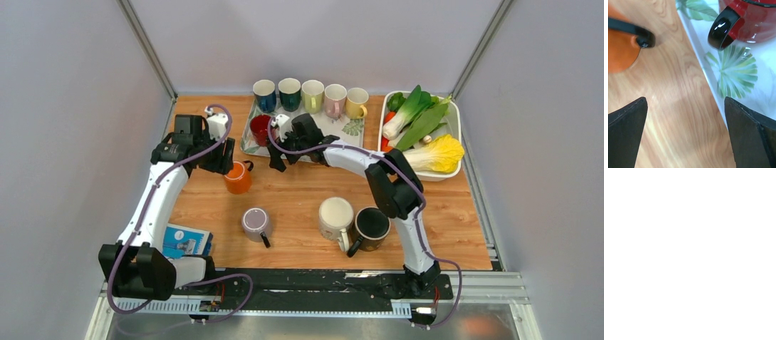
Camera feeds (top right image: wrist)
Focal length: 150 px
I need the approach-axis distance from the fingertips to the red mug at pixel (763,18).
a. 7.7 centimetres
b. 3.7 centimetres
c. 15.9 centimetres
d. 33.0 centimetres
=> b. 3.7 centimetres
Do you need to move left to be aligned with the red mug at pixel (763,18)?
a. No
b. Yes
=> a. No
